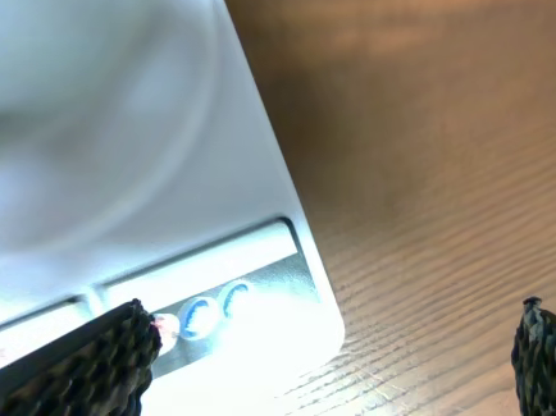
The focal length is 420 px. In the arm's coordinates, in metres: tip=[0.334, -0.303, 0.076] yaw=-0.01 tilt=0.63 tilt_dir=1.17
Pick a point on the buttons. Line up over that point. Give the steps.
Buttons: pixel (214, 316)
Where the gripper would land: (291, 294)
Error right in the picture ≈ -0.027 m
Error up in the picture ≈ -0.007 m
Picture right, in the arm's axes = (cos(yaw), sin(yaw)) = (cos(-0.01), sin(-0.01)) = (1.000, -0.010)
Picture up, in the arm's axes = (-sin(yaw), cos(yaw)) = (0.010, 1.000)
Move = error right · picture right + error up · picture up = -0.027 · (1.000, -0.010) + (-0.007) · (0.010, 1.000) = (-0.027, -0.007) m
Target = tip + move = (0.334, -0.303) + (-0.027, -0.007) = (0.307, -0.310) m
Distance to move = √((-0.027)² + (-0.007)²) = 0.028 m
Lined up already (within 0.02 m)? 0.028 ≥ 0.02, so no
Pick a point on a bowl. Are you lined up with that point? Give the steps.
Bowl: pixel (30, 32)
Where the gripper would land: (291, 294)
Error right in the picture ≈ -0.082 m
Error up in the picture ≈ 0.079 m
Picture right, in the arm's axes = (cos(yaw), sin(yaw)) = (cos(-0.01), sin(-0.01)) = (1.000, -0.010)
Picture up, in the arm's axes = (-sin(yaw), cos(yaw)) = (0.010, 1.000)
Move = error right · picture right + error up · picture up = -0.082 · (1.000, -0.010) + 0.079 · (0.010, 1.000) = (-0.081, 0.080) m
Target = tip + move = (0.334, -0.303) + (-0.081, 0.080) = (0.253, -0.223) m
Distance to move = √((-0.081)² + 0.080²) = 0.114 m
Lined up (within 0.02 m)? 0.114 ≥ 0.02, so no
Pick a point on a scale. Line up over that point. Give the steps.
Scale: pixel (245, 199)
Where the gripper would land: (291, 294)
Error right in the picture ≈ -0.018 m
Error up in the picture ≈ 0.035 m
Picture right, in the arm's axes = (cos(yaw), sin(yaw)) = (cos(-0.01), sin(-0.01)) = (1.000, -0.010)
Picture up, in the arm's axes = (-sin(yaw), cos(yaw)) = (0.010, 1.000)
Move = error right · picture right + error up · picture up = -0.018 · (1.000, -0.010) + 0.035 · (0.010, 1.000) = (-0.018, 0.035) m
Target = tip + move = (0.334, -0.303) + (-0.018, 0.035) = (0.316, -0.268) m
Distance to move = √((-0.018)² + 0.035²) = 0.039 m
Lined up already (within 0.02 m)? 0.039 ≥ 0.02, so no
